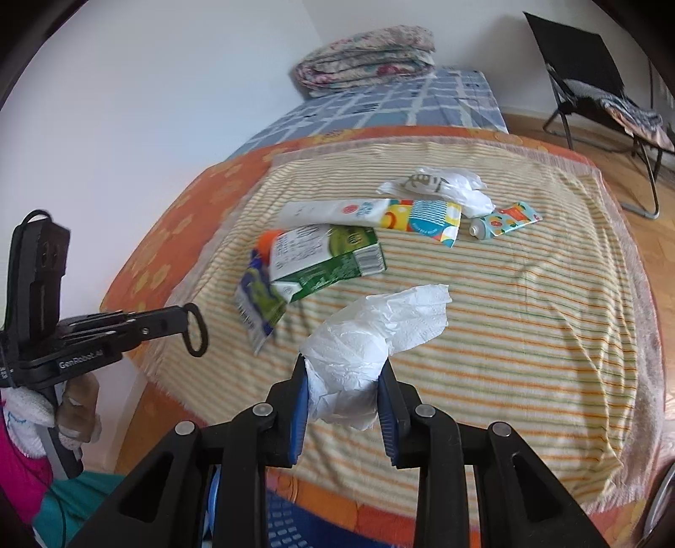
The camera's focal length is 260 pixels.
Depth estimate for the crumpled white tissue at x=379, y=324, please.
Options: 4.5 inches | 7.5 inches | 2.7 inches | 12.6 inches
4.5 inches
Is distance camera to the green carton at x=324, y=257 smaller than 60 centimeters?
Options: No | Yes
Yes
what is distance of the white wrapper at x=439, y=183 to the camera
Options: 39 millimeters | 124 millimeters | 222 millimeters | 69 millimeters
222 millimeters
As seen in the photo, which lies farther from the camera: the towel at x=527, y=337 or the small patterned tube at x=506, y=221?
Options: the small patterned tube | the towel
the small patterned tube
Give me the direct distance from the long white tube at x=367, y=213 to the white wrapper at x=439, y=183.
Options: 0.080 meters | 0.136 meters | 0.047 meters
0.080 meters
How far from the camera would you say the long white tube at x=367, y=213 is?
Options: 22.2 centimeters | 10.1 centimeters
22.2 centimeters
